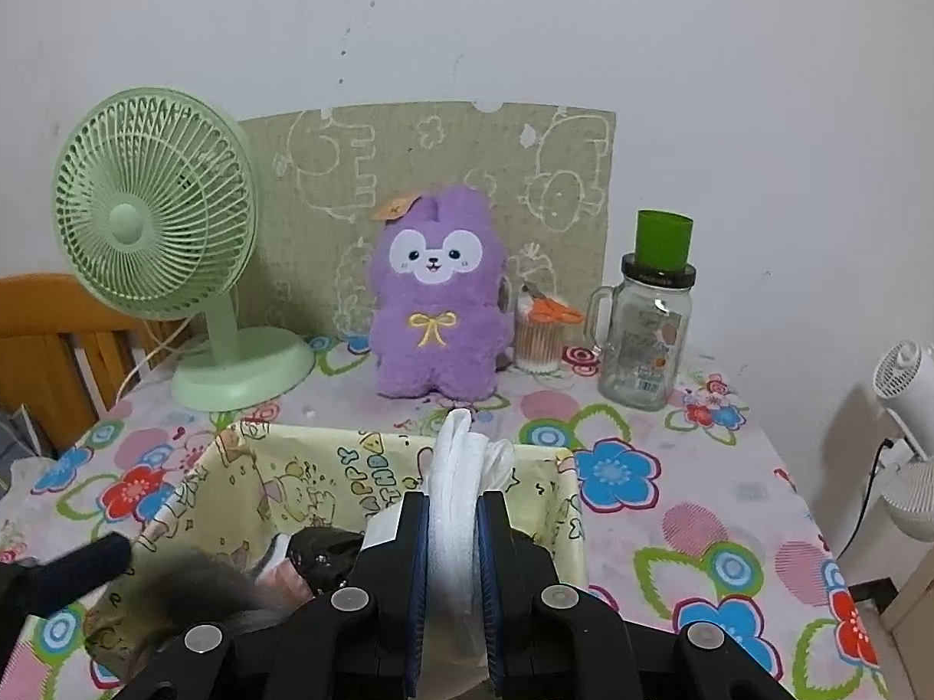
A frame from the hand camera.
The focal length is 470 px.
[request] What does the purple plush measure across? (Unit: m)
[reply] ~0.125 metres
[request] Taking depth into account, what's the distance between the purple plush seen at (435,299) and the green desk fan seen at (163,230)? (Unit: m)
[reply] ~0.251 metres
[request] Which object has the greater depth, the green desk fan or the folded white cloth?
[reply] the green desk fan
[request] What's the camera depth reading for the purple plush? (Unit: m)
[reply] ~0.433 metres
